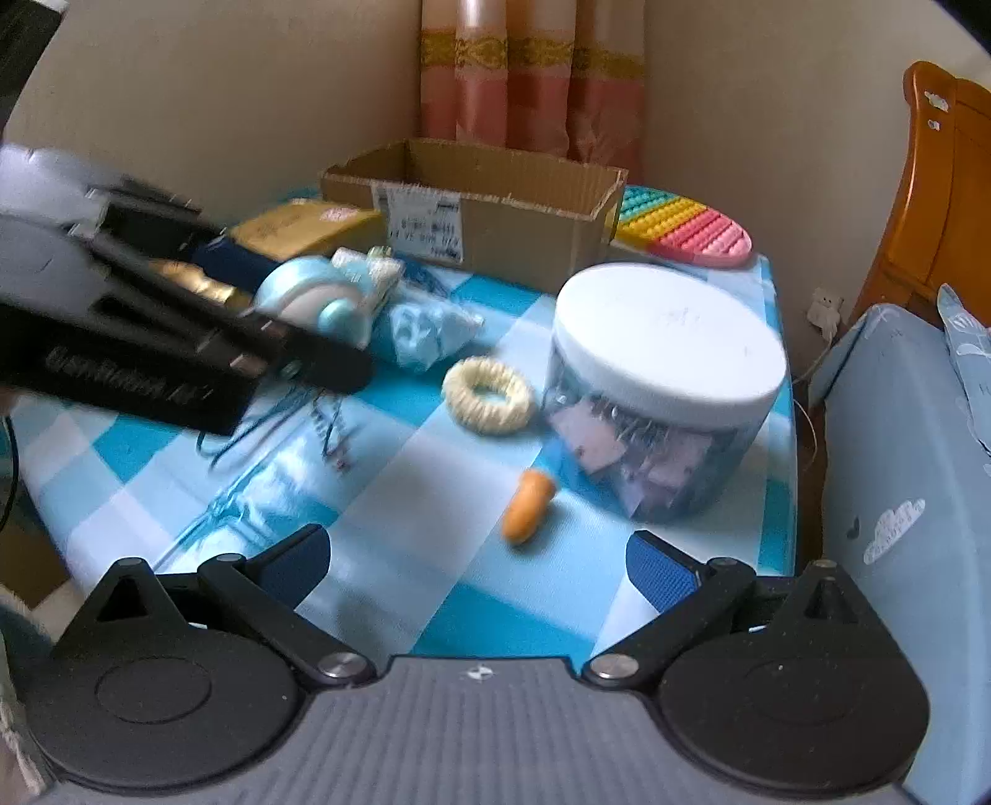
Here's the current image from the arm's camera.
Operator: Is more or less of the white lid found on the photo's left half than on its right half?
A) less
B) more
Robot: A
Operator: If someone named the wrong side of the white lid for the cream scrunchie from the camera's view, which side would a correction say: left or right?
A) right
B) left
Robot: B
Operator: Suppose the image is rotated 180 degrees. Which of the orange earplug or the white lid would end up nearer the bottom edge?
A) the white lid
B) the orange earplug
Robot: A
